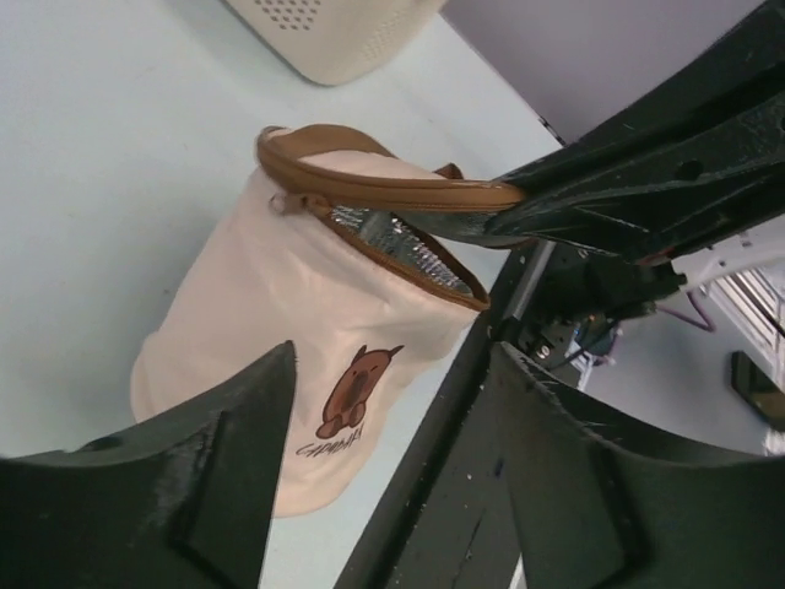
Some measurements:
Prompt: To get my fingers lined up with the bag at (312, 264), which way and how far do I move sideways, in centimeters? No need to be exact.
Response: left by 4 cm

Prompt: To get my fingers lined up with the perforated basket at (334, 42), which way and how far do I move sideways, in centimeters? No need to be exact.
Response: left by 6 cm

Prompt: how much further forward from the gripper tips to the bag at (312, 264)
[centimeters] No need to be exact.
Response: 7 cm

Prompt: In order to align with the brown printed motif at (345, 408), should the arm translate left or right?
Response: left

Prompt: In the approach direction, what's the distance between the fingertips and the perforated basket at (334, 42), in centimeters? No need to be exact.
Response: 39 cm

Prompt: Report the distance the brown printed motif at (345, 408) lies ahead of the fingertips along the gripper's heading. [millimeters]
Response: 33 mm

